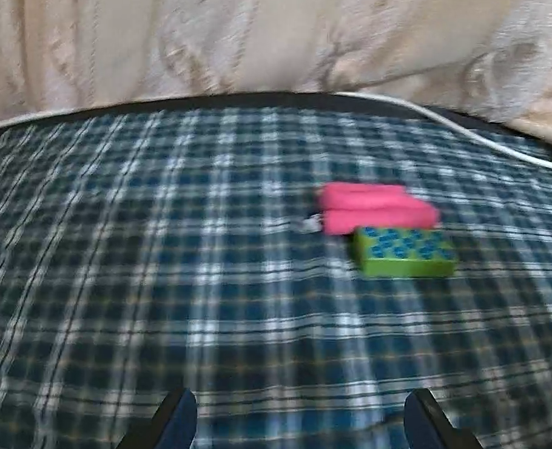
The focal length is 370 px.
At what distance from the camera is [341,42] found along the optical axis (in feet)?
1.16

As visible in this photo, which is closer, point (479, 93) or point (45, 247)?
point (45, 247)

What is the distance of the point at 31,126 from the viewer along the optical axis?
0.35 metres

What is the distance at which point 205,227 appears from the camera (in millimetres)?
236

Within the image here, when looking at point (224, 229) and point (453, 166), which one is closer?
point (224, 229)

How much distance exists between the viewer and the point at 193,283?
202mm

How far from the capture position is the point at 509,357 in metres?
0.17

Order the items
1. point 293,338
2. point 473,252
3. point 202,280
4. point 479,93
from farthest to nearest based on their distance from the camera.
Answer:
point 479,93 > point 473,252 > point 202,280 > point 293,338

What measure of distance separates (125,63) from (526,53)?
1.338ft

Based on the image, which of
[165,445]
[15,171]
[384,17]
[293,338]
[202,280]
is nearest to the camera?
[165,445]

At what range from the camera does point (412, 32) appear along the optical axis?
33.1cm

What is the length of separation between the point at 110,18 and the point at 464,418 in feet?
1.42

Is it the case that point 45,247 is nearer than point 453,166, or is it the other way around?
point 45,247

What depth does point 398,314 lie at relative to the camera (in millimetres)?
191

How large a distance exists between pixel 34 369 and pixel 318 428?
14.7 cm

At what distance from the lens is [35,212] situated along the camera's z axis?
9.72 inches

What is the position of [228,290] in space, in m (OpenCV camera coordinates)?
(-0.026, 0.035, 0.199)

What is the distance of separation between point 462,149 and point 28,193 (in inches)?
16.06

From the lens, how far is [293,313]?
189mm

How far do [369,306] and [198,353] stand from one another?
94 mm

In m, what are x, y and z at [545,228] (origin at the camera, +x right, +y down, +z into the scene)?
(0.231, -0.007, 0.264)

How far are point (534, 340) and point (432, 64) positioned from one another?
296 millimetres

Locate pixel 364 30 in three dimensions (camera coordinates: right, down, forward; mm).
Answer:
(85, -204, 341)
